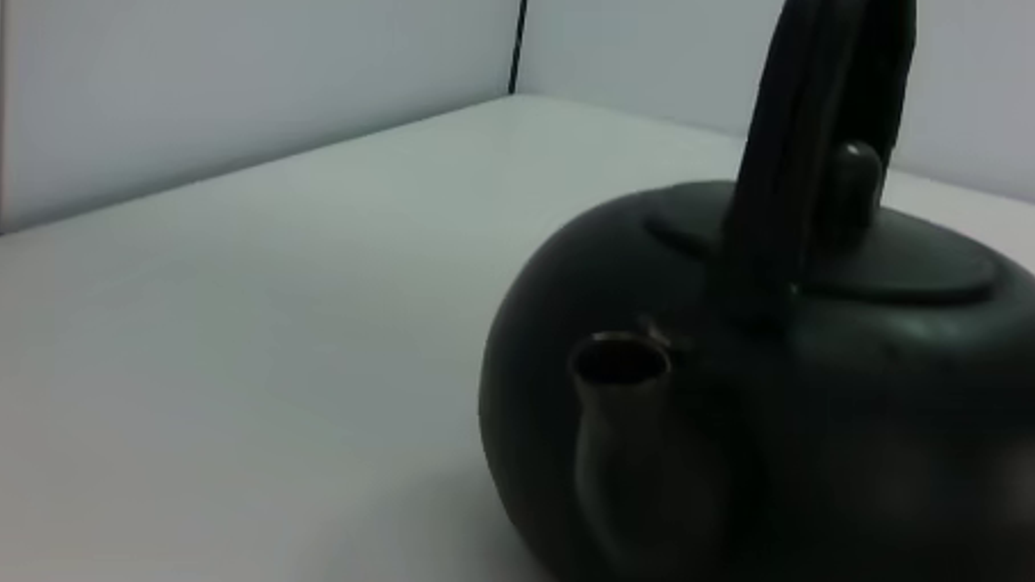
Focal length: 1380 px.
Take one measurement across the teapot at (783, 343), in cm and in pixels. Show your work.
Actual span ≈ 11.7 cm
Endpoints: (491, 471), (995, 252)
Span in the image = √((995 - 491)² + (471 - 252)²) = 550 px
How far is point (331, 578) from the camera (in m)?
0.32
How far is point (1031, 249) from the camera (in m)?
0.62
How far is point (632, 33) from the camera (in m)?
0.81
